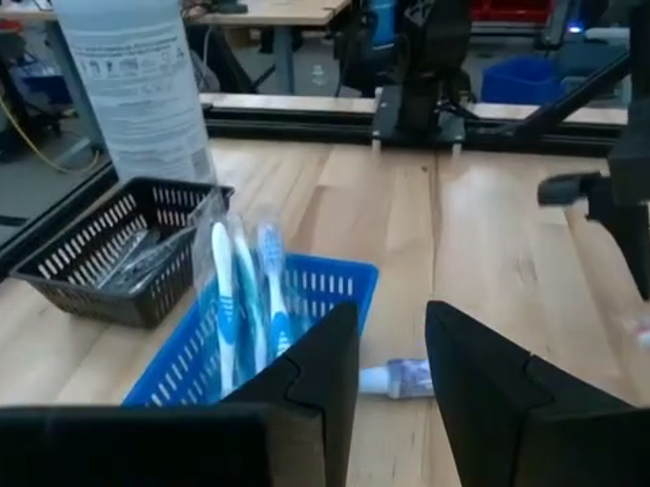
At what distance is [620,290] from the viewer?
358 mm

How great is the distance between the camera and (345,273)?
0.320 metres

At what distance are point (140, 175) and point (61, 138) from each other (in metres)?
2.967

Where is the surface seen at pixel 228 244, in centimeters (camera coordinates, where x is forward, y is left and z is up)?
(32.0, 6.9, -0.1)

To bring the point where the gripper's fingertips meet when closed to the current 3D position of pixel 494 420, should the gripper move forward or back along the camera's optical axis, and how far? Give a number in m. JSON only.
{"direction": "back", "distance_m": 0.044}

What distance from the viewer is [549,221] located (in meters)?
0.443

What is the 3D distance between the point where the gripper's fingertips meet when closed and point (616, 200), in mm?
223

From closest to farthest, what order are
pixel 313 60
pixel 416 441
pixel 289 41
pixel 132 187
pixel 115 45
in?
1. pixel 416 441
2. pixel 115 45
3. pixel 132 187
4. pixel 289 41
5. pixel 313 60

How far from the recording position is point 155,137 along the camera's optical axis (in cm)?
45.6

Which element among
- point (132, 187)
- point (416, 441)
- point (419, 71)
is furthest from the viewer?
point (419, 71)

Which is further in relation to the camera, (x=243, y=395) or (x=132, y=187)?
(x=132, y=187)

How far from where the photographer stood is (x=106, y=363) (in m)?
0.331

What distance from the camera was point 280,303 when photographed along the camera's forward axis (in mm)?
297

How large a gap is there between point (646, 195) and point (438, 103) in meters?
0.366

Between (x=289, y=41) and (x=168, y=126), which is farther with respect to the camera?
(x=289, y=41)

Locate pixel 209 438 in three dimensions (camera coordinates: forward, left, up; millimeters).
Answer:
(36, 9, -16)

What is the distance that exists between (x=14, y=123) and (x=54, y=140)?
29.2 centimetres

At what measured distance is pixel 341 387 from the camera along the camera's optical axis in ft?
0.253

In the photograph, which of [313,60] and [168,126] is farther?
[313,60]

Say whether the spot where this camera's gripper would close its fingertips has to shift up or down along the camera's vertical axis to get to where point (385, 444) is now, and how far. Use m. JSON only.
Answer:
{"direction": "down", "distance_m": 0.104}

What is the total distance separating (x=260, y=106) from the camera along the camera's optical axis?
2.370 ft

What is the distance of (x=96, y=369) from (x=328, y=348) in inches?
12.11

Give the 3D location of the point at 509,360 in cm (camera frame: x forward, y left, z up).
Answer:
(7.0, -3.0, -1.9)

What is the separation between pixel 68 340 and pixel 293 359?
13.51 inches

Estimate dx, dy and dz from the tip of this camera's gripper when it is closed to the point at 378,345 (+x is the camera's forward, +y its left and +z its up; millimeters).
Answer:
(220, -23, -57)

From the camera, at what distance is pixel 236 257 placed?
0.316m
